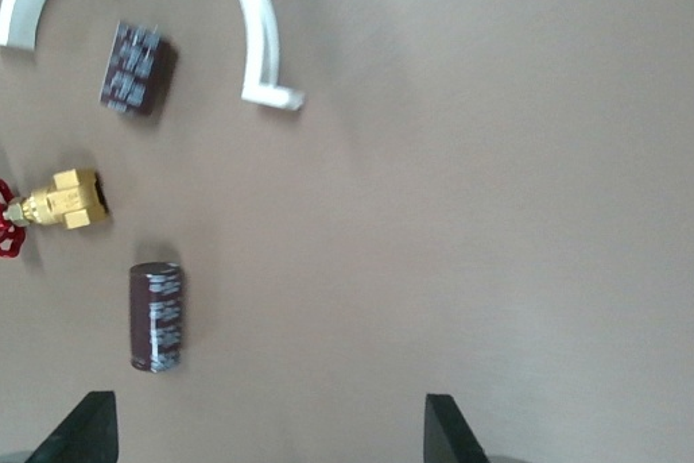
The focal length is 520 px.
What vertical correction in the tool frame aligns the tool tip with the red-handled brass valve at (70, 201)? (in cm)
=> 6 up
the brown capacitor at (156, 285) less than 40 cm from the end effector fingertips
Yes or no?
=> Yes
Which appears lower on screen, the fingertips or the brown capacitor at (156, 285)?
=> The fingertips
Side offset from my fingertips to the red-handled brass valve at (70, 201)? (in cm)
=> 13 to the left
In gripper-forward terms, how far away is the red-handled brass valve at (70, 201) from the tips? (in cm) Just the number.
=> 15
